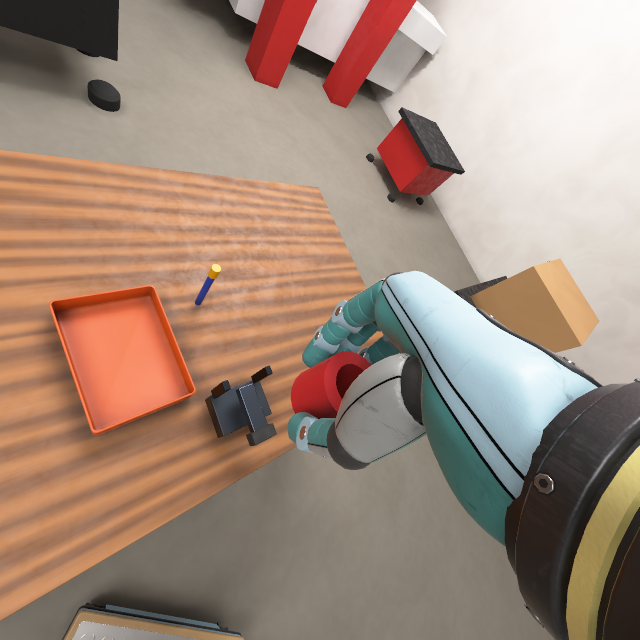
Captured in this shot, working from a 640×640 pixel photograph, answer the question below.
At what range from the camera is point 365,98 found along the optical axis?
4.091m

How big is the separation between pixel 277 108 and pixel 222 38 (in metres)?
0.803

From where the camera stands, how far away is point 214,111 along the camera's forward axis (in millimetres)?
2307

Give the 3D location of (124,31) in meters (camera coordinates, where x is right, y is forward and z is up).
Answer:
(-1.401, 2.119, 2.067)

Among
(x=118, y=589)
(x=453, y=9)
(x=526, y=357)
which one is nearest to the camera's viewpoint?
(x=526, y=357)

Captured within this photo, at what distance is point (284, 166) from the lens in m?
2.517

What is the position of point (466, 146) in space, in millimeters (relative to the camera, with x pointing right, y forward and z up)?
(1781, 3595, 2109)

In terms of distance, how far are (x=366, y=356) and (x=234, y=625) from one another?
1.596 meters

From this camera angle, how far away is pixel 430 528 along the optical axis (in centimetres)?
188.5

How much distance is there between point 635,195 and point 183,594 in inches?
168.94

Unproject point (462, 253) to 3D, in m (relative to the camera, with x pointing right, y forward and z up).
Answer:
(1.848, 3.834, 0.862)

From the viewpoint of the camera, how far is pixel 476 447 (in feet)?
0.222

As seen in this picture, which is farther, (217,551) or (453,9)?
(453,9)

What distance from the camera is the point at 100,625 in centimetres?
88.9

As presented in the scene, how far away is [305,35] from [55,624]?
442.6 cm

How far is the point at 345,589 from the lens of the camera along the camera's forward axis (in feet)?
4.809

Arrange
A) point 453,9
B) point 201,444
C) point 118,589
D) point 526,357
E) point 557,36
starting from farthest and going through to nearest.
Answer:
point 453,9 → point 557,36 → point 118,589 → point 201,444 → point 526,357

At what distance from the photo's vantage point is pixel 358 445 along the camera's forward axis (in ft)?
0.360

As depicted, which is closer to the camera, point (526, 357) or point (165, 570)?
point (526, 357)

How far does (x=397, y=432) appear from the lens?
9.8 cm

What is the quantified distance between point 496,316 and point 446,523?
4.656 feet

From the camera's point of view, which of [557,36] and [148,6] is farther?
[557,36]

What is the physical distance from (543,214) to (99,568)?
14.189 feet
